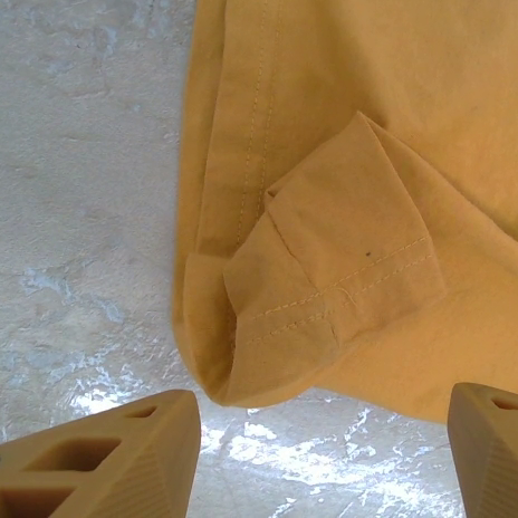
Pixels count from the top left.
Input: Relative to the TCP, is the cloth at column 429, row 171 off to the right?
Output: yep
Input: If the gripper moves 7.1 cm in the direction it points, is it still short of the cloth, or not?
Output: yep
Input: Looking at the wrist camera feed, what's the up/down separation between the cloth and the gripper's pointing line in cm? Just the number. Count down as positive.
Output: -2.2
